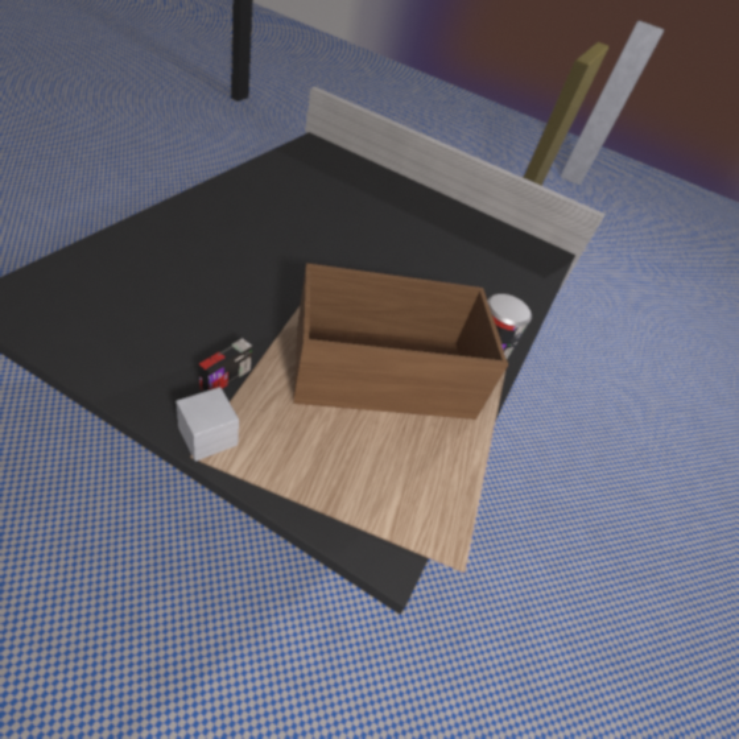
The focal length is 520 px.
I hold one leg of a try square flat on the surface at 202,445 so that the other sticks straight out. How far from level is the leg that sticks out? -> approx. 0 deg
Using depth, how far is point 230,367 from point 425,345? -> approx. 33.0cm
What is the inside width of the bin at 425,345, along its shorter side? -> approx. 15.4cm
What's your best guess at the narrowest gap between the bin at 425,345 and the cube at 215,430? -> approx. 9.8cm
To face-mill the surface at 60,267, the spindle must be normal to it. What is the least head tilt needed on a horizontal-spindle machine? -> approx. 90 deg
